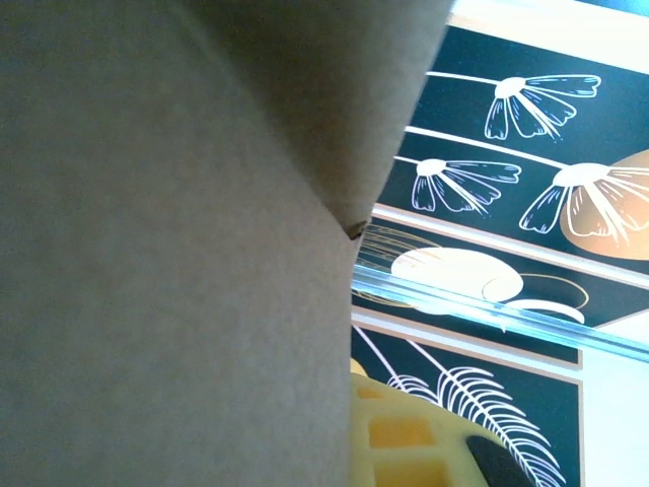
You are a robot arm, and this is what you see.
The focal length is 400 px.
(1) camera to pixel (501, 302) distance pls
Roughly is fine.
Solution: Around 84 cm.
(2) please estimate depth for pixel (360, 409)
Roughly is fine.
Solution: Around 7 cm.
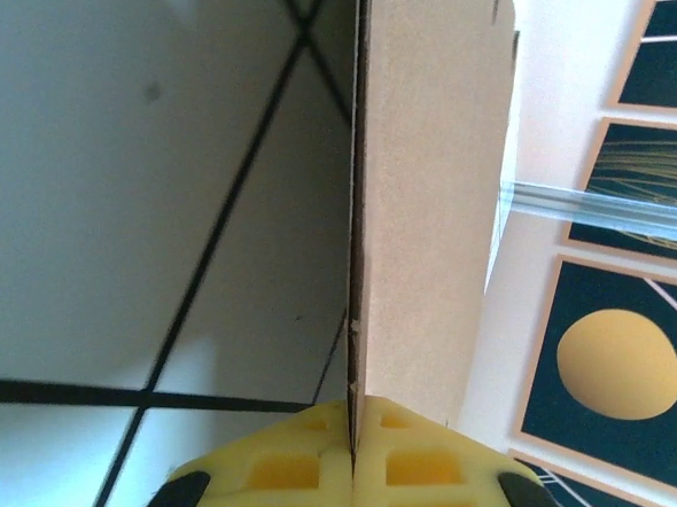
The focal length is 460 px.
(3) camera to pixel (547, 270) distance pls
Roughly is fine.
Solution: Around 81 cm.
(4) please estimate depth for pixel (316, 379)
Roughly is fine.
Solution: Around 19 cm.
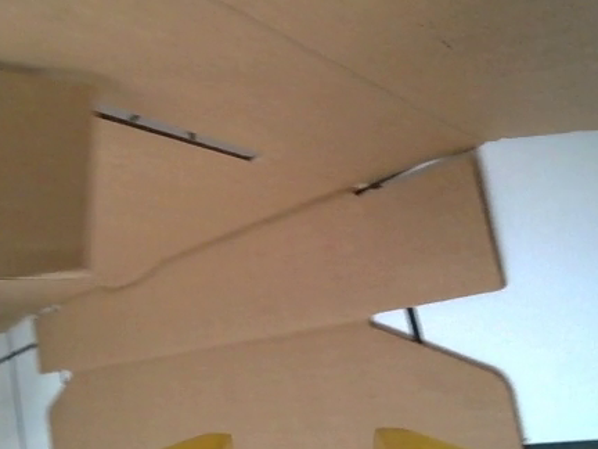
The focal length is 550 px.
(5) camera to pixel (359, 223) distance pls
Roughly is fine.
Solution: Around 21 cm.
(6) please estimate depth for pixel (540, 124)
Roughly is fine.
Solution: Around 16 cm.
